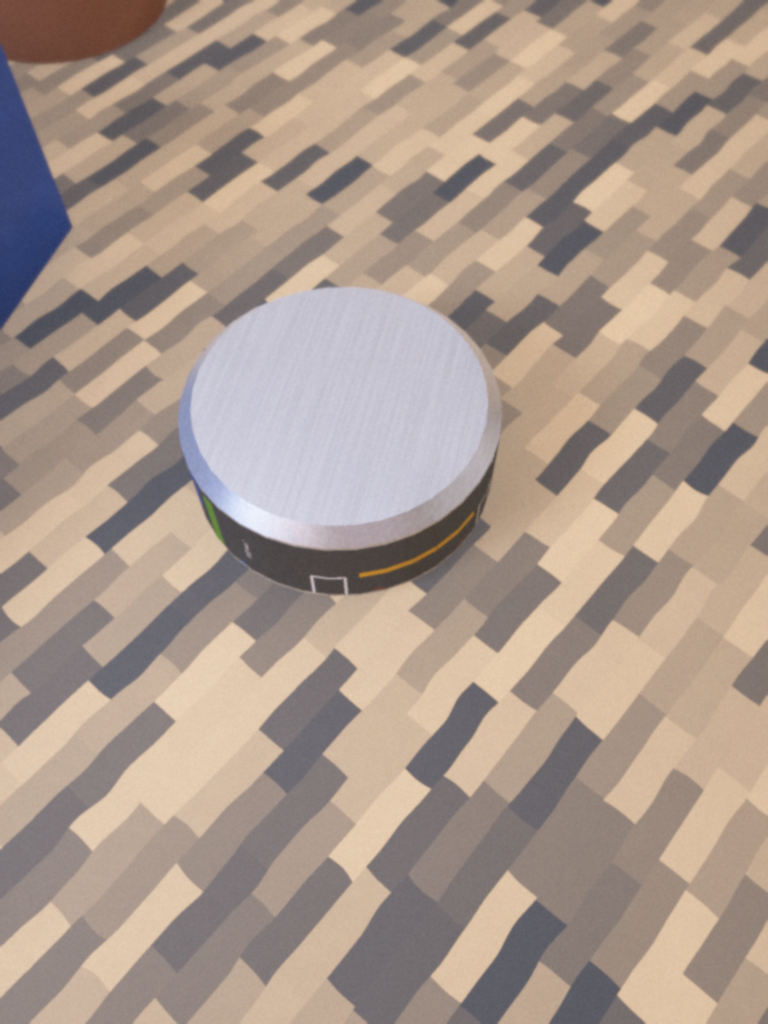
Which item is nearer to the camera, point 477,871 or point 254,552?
point 477,871

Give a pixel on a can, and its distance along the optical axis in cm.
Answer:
[341,439], 22.3 cm

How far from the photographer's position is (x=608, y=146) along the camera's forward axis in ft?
1.09

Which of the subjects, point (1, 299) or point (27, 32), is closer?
point (1, 299)

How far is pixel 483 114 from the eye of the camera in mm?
342

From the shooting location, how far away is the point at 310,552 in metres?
0.21

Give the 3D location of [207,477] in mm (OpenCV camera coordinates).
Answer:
(-44, -9, 219)

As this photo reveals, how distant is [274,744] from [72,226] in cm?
20.0

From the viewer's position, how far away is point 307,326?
0.24 meters

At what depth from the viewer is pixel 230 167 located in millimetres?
327

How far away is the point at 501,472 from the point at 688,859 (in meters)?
0.11

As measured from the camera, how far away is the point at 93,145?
1.093 feet

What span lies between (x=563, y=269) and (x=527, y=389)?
54mm

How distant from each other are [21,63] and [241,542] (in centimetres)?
25.6

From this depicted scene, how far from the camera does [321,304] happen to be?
0.806ft

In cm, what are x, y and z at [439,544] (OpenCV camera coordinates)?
(1.4, 0.8, 22.8)

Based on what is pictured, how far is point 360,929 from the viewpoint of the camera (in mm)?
198

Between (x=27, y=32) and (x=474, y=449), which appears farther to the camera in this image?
(x=27, y=32)
